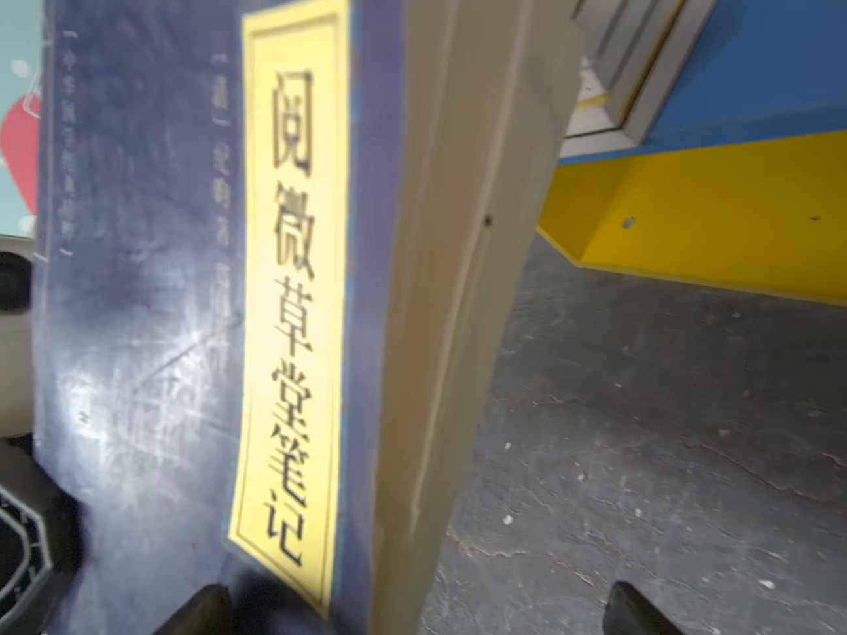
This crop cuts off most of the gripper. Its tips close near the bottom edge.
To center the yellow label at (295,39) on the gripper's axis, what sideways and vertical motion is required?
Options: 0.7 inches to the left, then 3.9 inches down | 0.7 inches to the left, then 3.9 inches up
0.7 inches to the left, then 3.9 inches up
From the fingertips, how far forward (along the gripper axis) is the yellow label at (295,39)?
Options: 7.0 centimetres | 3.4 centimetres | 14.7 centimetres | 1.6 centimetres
1.6 centimetres
